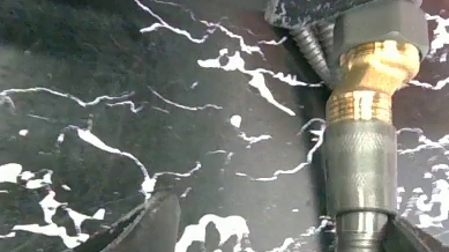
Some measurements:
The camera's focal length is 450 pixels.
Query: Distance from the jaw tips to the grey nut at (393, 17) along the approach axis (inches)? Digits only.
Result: 1.4
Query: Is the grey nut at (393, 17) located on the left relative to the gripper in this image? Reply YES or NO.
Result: NO
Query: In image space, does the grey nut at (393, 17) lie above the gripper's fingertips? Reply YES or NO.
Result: YES
